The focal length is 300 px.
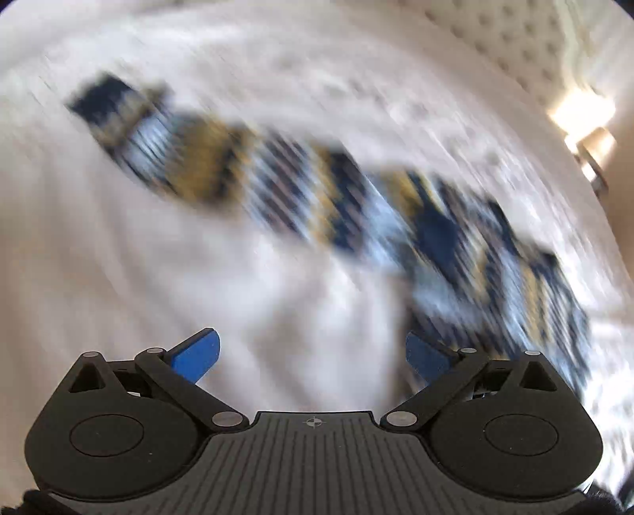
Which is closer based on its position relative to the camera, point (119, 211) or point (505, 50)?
point (119, 211)

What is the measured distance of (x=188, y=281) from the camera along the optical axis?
0.628 feet

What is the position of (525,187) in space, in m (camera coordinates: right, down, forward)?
(0.456, -0.171, 0.504)

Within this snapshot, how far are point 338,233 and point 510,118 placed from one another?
90.9 centimetres

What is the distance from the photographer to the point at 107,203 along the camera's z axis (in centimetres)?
18.7

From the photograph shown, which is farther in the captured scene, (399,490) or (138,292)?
(138,292)

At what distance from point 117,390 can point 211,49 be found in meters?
0.46

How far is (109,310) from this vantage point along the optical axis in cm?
16.2

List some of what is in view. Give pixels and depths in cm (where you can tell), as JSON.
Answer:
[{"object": "knitted sweater", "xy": [349, 206], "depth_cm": 28.0}, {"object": "tufted pale headboard", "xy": [515, 44]}, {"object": "lit lamp", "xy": [583, 115]}, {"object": "white bedspread", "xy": [119, 238], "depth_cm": 18.2}]

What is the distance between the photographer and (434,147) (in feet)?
1.36

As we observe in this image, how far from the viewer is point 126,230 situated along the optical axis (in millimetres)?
187

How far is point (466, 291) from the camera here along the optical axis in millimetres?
279

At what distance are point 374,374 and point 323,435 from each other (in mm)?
164

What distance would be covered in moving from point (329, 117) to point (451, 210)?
0.639ft

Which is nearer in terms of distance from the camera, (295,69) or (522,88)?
(295,69)

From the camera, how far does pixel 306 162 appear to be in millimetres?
287

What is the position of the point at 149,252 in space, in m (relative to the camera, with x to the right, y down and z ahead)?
(-0.119, -0.010, 0.188)

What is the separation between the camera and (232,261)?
8.25 inches
